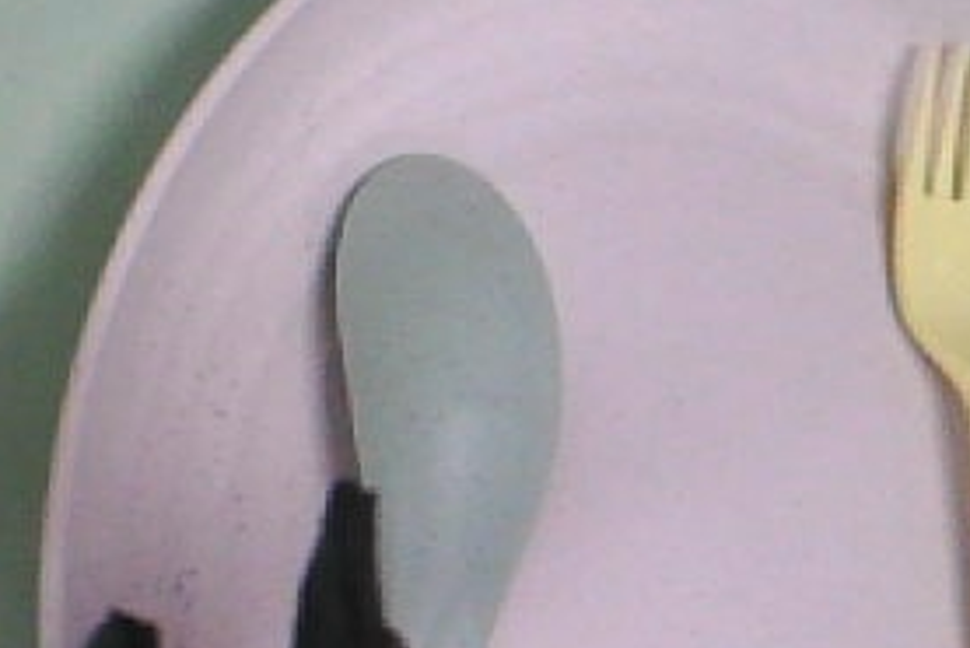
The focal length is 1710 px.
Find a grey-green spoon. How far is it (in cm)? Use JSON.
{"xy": [446, 313], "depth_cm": 23.4}
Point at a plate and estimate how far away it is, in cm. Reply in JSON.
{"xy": [656, 29], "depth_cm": 26.9}
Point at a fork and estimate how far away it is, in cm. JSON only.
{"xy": [964, 292], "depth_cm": 28.7}
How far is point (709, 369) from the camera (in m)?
0.269
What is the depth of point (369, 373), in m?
0.231
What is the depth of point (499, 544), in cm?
23.9
